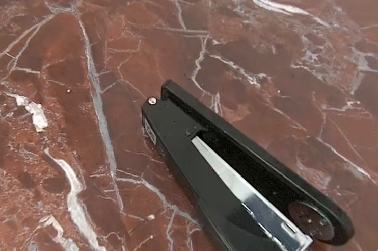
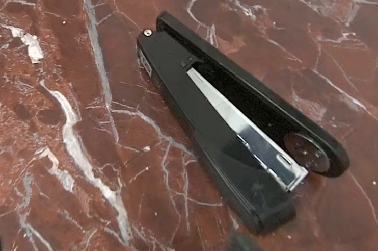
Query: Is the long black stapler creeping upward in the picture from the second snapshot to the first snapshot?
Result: No
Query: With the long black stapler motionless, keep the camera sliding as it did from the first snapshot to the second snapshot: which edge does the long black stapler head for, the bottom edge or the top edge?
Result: The top edge
